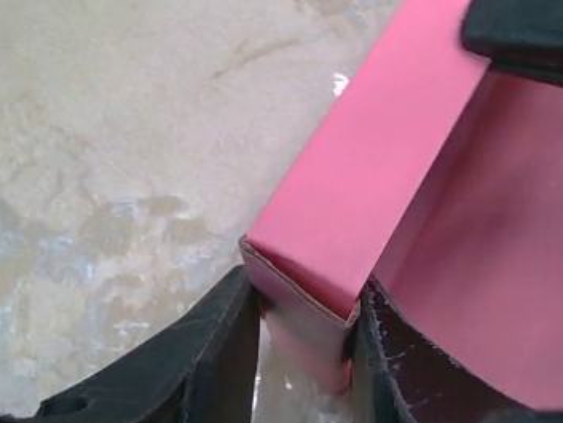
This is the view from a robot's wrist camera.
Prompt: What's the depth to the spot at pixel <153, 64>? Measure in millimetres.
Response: 227

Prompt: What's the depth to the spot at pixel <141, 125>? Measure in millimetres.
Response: 217

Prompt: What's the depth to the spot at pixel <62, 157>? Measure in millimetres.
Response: 214

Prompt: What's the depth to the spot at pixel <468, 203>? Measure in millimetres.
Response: 192

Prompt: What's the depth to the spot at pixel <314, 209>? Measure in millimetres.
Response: 116

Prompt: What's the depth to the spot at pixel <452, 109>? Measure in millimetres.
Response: 122

